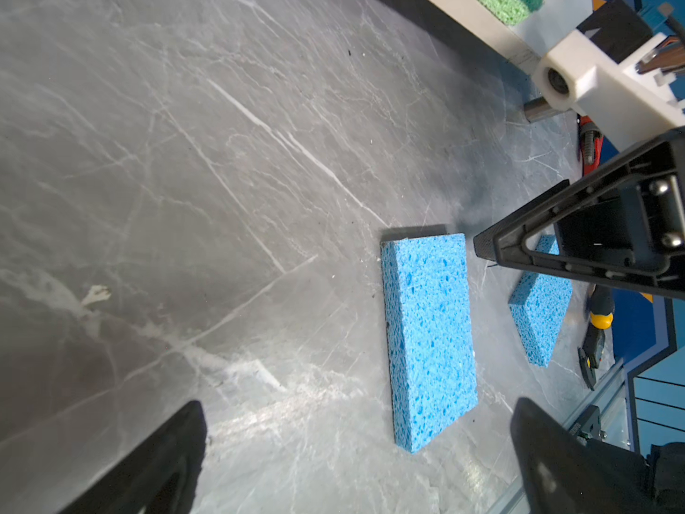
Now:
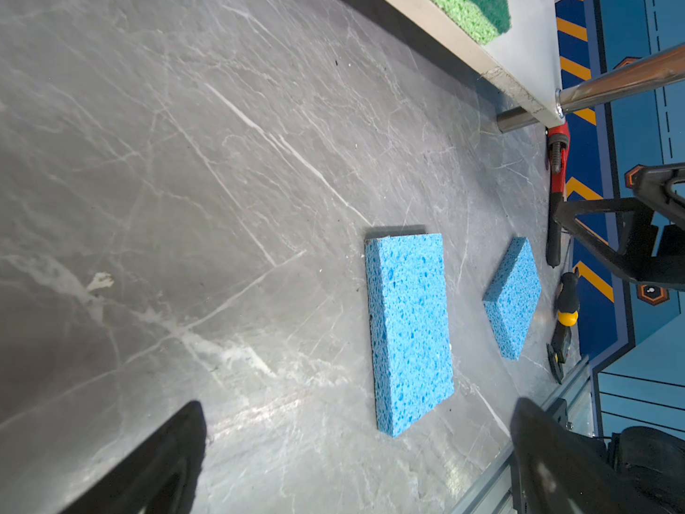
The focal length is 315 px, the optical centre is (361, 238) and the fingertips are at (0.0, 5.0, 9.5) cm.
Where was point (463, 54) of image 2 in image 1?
[487, 36]
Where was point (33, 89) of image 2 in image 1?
[21, 91]
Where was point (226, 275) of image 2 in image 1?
[231, 285]
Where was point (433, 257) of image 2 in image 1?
[455, 259]
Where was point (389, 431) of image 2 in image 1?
[407, 446]
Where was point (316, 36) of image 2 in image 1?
[327, 25]
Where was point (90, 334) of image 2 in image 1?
[86, 351]
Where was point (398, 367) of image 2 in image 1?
[417, 378]
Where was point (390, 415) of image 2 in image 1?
[409, 430]
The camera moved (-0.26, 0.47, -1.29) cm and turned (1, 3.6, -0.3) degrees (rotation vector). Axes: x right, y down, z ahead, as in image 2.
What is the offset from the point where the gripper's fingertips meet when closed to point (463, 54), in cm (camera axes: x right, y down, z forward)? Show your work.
In image 1: (487, 36)
Lens distortion: small
With the camera's turn undone = (487, 36) rotated by (-1, -3.6, 0.3) degrees = (464, 49)
Shift in y = 49 - 54 = -5 px, too small to triangulate
Depth ≈ 21.2 cm
Right of the camera ≈ 6.9 cm
Down from the camera ≈ -11.7 cm
From the fingertips = (right, down, depth) - fingertips = (6.9, -11.7, 21.2) - (0.0, 5.0, 9.5) = (6.9, -16.7, 11.7) cm
If I closed now, would that point be between the fingertips? no
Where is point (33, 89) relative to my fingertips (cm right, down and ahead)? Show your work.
In image 1: (21, 91)
Lens distortion: small
With the camera's turn undone = (21, 91) rotated by (-1, -3.6, 0.3) degrees = (-21, 85)
Shift in x = -21 - 33 = -54 px
Pixels from centre = -21 - 361 = -382 px
Depth = (focal length × move right - pixels from centre × move ahead) / shift = (315 × (-0.26) - (-382) × (-1.29)) / (-54) = (-81.9 - 492.78) / (-54) = -574.68 / (-54) = 10.6 cm
Right of the camera ≈ -11.1 cm
Down from the camera ≈ -4.7 cm
From the fingertips = (right, down, depth) - fingertips = (-11.1, -4.7, 10.6) - (0.0, 5.0, 9.5) = (-11.1, -9.7, 1.1) cm
If I closed now, would that point be between the fingertips? no
